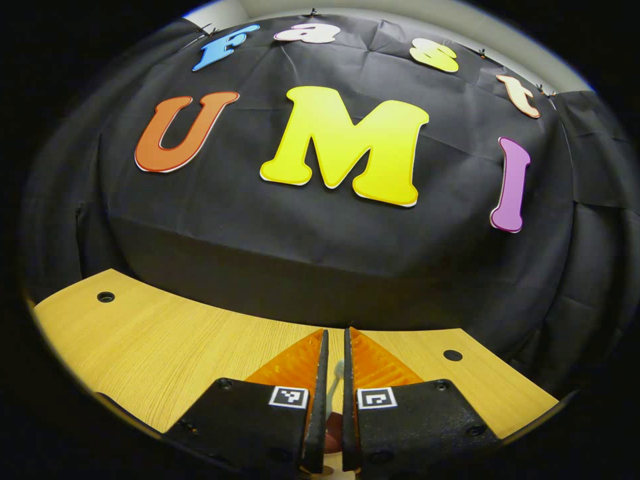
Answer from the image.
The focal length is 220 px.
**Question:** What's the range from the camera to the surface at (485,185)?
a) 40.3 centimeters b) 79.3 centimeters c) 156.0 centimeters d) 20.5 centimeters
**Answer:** a

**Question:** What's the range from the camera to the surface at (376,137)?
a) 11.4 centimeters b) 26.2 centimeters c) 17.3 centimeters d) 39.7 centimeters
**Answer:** d

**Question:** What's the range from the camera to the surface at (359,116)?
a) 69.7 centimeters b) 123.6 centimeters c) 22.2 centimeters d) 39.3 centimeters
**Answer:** d

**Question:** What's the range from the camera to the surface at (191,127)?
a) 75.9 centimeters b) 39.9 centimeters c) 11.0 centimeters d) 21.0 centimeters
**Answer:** b

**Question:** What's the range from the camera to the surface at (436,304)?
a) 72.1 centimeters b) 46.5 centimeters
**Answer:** b

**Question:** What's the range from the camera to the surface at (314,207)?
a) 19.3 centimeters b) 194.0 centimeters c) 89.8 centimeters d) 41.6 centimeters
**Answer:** d

